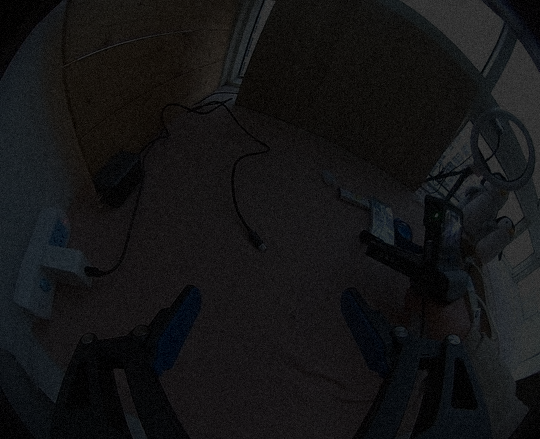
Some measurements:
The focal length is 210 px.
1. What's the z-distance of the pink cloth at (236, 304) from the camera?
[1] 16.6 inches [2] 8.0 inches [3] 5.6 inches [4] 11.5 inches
[2]
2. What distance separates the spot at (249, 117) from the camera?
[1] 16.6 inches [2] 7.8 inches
[1]
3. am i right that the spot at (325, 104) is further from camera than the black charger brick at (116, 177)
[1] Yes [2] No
[1]
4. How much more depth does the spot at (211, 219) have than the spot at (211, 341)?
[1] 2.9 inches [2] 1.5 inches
[1]
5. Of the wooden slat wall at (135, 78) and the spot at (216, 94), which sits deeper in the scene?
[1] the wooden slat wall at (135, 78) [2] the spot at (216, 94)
[2]
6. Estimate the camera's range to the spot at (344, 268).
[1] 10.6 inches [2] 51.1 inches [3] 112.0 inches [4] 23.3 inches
[1]
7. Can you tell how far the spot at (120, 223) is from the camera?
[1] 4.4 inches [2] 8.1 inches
[2]
